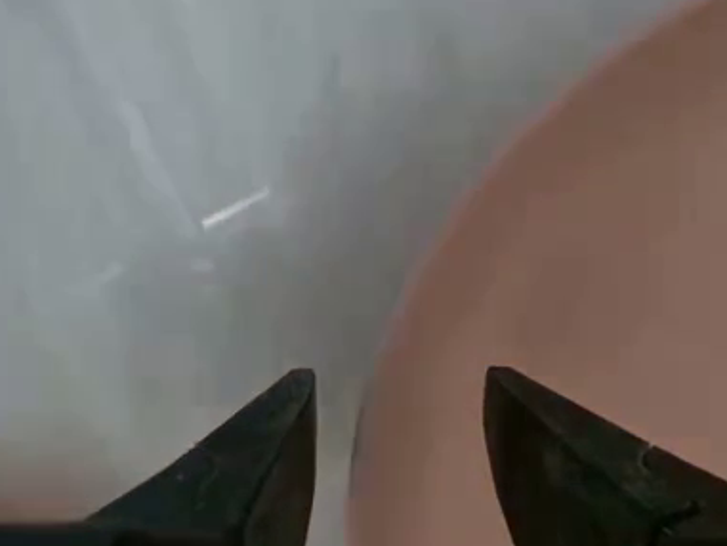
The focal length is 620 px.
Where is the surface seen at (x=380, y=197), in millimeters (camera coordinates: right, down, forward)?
(4, -18, 148)

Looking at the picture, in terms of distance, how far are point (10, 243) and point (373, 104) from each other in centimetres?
9.2

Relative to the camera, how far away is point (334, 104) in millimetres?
143

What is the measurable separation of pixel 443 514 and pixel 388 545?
17mm

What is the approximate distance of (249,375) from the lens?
154mm

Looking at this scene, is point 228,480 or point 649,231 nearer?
point 228,480

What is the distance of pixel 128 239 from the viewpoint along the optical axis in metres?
0.146

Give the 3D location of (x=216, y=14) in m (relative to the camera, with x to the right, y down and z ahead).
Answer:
(-0.033, -0.057, 0.138)

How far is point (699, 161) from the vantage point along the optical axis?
5.64 inches

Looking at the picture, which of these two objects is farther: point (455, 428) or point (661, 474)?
point (455, 428)

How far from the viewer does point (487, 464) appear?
153 millimetres

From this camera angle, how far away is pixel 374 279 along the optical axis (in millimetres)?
151

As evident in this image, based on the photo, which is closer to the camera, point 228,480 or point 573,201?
point 228,480

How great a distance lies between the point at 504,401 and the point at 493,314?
0.179 feet

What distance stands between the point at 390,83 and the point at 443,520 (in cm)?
10.9

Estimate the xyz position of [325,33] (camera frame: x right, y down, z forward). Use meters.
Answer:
(-0.009, -0.054, 0.140)

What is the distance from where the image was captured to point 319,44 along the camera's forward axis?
14.1cm

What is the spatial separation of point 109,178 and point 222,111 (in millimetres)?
31

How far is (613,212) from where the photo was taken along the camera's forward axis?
14.4 centimetres

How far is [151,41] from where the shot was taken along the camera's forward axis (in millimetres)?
138

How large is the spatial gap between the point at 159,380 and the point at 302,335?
0.038 m
